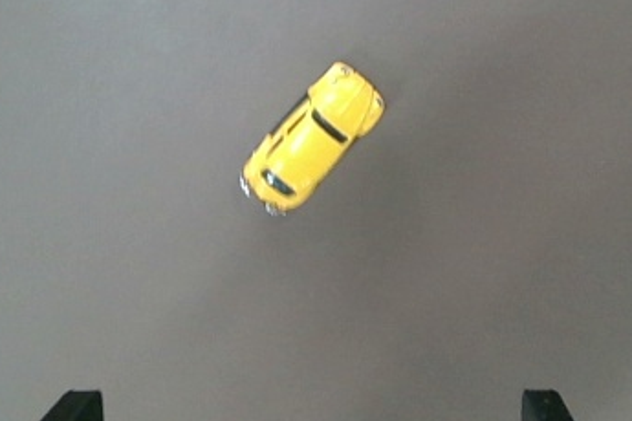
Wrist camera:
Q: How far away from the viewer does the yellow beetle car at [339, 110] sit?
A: 46.3 cm
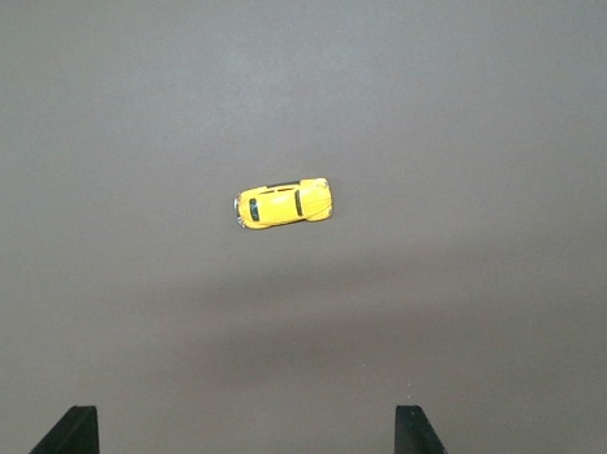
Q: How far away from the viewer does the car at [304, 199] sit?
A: 56.3 cm
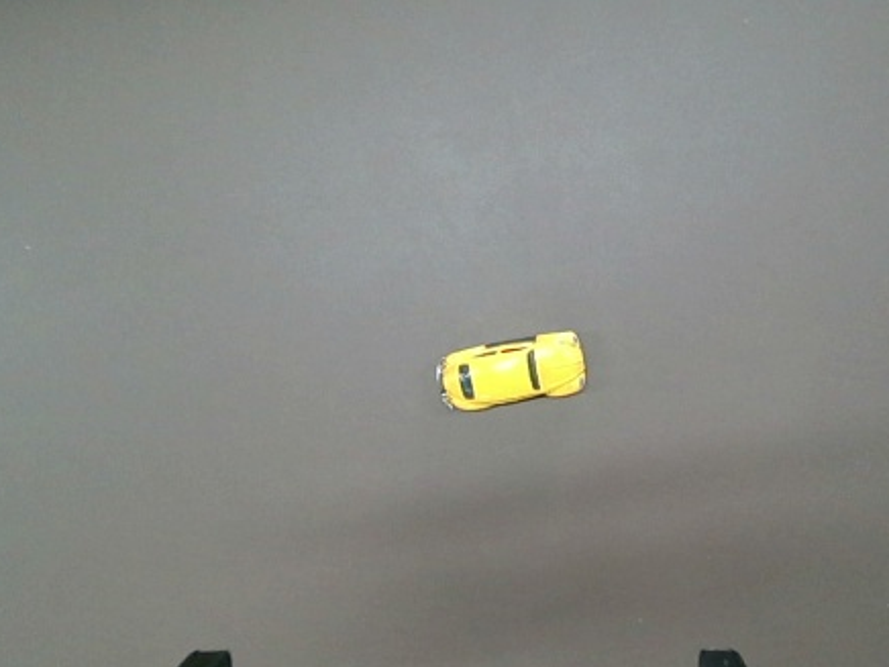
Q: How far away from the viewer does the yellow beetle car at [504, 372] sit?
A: 57.7 cm
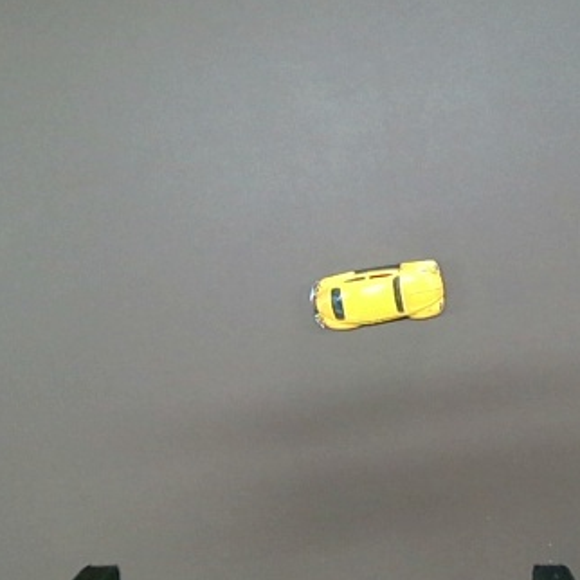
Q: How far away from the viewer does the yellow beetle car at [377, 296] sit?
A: 56.5 cm
